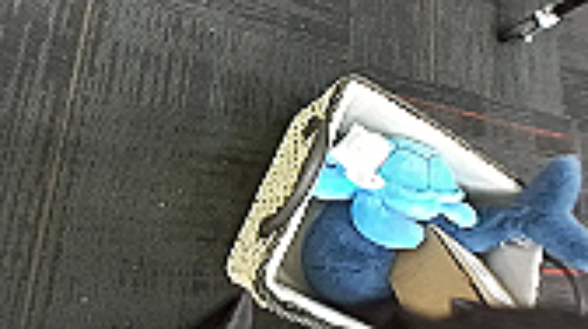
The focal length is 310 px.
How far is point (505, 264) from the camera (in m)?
0.47
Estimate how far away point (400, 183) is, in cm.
38.6
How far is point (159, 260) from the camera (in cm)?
43.2
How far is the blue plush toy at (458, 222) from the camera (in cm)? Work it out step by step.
True span ≈ 33.3 cm
Edge pixels: (316, 222), (575, 222)
Span in pixels = 575 - 316 = 259 px
Depth = focal length * true span / span in pixels = 310 * 33.3 / 259 = 39.9 cm
